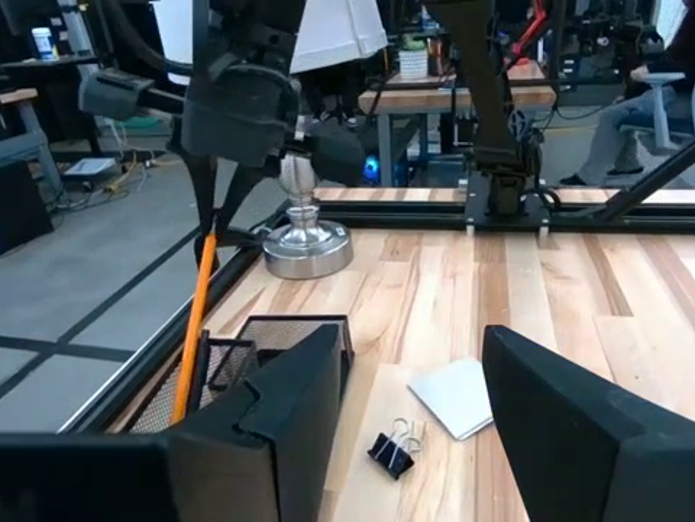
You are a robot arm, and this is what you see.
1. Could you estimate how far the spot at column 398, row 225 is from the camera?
Approximately 31.1 in.
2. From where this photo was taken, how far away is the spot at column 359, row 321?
Approximately 21.6 in.
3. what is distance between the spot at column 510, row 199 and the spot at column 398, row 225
Approximately 7.3 in.
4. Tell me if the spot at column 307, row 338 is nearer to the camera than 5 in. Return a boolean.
True
